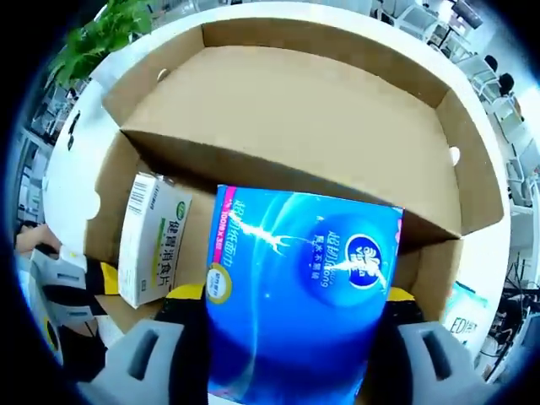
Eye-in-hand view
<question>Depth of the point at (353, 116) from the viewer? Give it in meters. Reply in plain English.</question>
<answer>Its depth is about 0.101 meters.</answer>
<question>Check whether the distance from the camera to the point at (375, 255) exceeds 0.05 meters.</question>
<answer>yes</answer>
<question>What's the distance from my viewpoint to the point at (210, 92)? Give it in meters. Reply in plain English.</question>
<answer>Approximately 0.105 meters.</answer>
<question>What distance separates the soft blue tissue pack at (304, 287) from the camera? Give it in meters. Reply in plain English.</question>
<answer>Close to 0.064 meters.</answer>
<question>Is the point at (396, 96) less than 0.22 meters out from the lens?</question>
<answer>yes</answer>
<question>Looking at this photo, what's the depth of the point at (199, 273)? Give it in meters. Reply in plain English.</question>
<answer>Around 0.164 meters.</answer>
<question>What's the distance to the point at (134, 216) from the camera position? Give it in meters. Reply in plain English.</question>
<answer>Around 0.109 meters.</answer>
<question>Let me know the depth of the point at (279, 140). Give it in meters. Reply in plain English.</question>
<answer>Depth: 0.092 meters.</answer>
